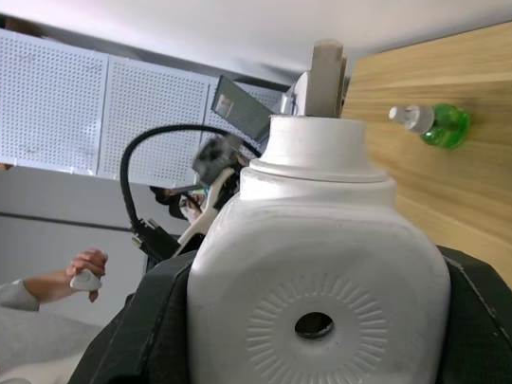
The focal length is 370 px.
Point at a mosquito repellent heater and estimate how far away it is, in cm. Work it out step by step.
Location: (316, 320)
Opposite edges: (189, 280), (448, 280)
Size in pixels = 448 - 189 = 259 px
Real size: about 5.3 cm
Depth = focal length * real size / size in pixels = 370 * 5.3 / 259 = 7.6 cm
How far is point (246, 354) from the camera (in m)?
0.08
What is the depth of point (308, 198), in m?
0.07
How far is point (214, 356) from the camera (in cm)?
7.7
